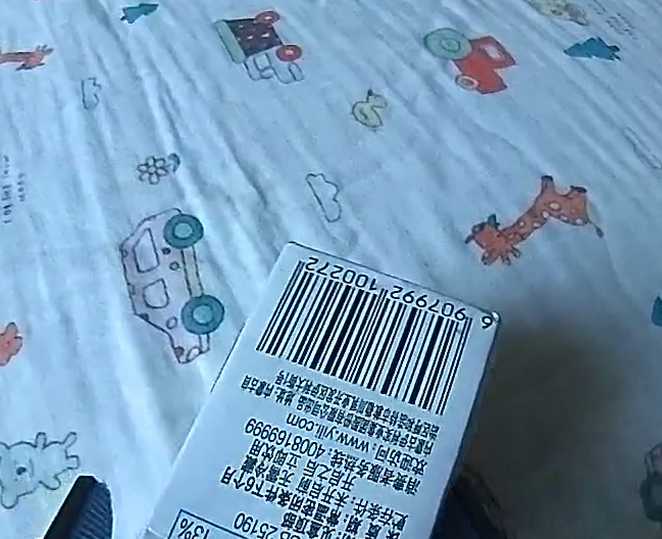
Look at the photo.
**Please tell me the depth of the spot at pixel 139,337 as seen from the camera. Report lengths in centimetres. Return JSON.**
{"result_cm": 17.5}

**What's the range from the camera to the spot at pixel 523,408? Report lengths in centimetres. Return JSON.**
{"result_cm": 16.2}

**Estimate the real-world distance between the spot at pixel 562,154 and the spot at pixel 162,513. Report lengths in centimetres. Return JSON.**
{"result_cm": 18.9}

**delta depth the spot at pixel 369,103 vs the spot at pixel 421,310? Report lengths in centimetres. Return JSON.**
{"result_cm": 12.7}

**Find the depth of the spot at pixel 562,81. Report lengths in centimetres. Return JSON.**
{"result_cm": 24.2}

**How far is the spot at pixel 562,154 from me, looking through this camera? Report lengths in centimetres. Return JSON.**
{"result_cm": 21.8}

**From the camera, how far is the spot at pixel 162,513? Report lengths in centimetres. Return JSON.**
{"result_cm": 8.6}

